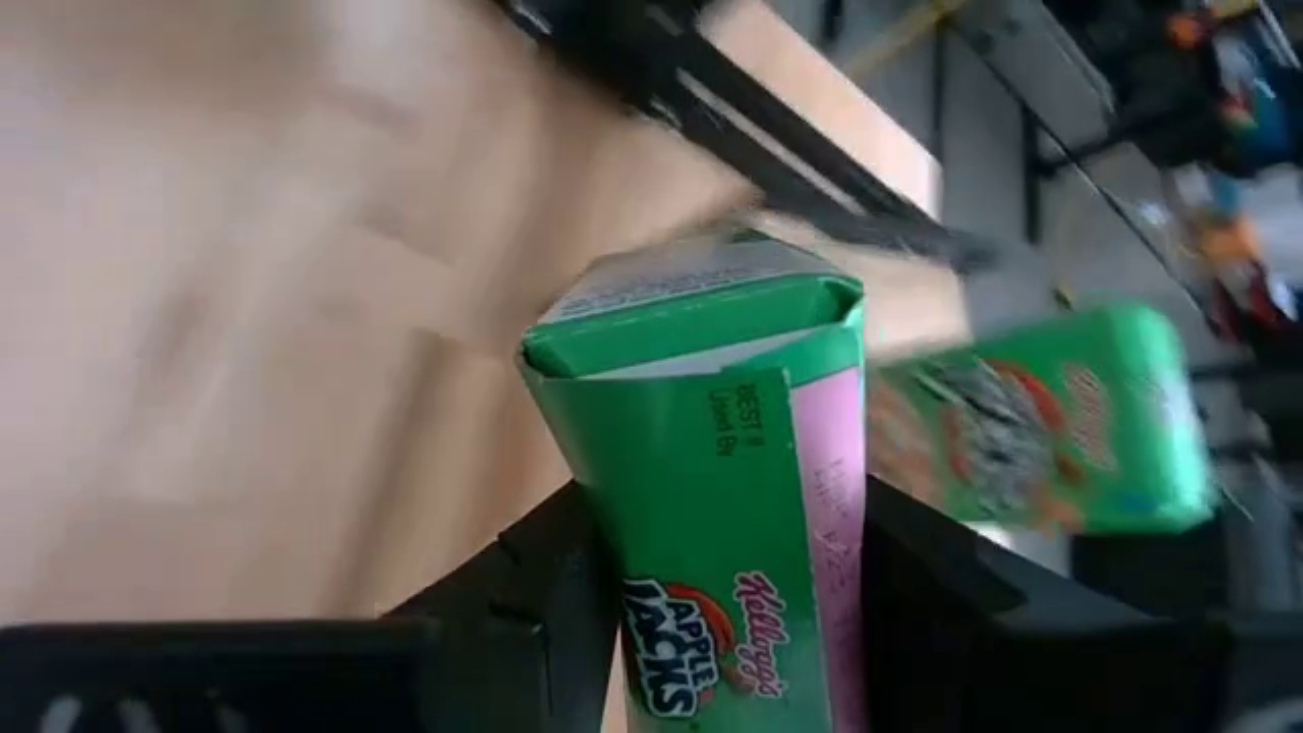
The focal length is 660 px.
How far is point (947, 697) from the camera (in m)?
0.064
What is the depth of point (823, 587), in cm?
7.7
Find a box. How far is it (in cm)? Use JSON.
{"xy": [695, 353], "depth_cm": 7.3}
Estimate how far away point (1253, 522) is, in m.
2.298
